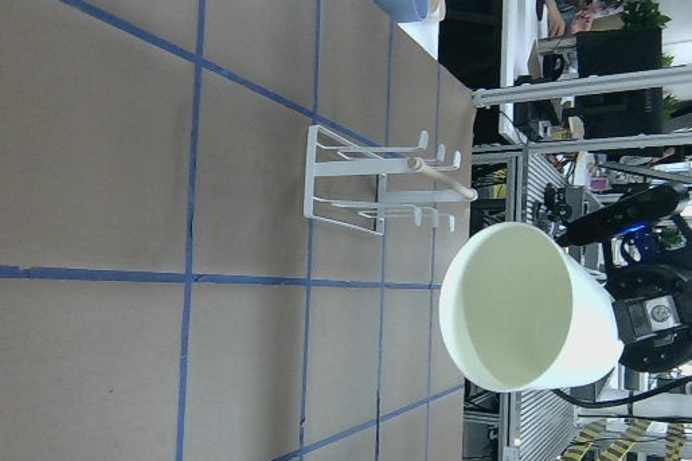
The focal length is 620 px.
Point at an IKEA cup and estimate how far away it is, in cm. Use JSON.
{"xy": [501, 348], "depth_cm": 37.2}
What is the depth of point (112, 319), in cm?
58.8
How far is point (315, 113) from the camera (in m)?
0.896
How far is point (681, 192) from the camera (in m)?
0.431
